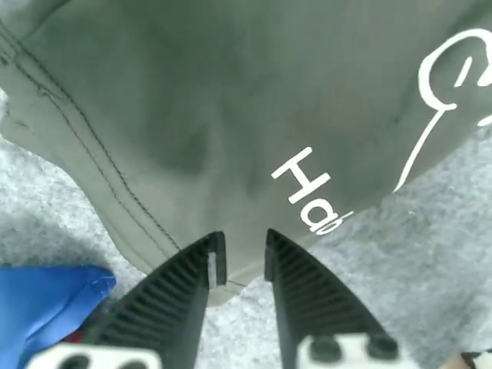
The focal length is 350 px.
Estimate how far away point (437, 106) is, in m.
0.149
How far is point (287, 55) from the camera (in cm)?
13.7
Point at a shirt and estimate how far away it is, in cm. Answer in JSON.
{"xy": [231, 116], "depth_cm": 14.6}
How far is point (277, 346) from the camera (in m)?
0.220
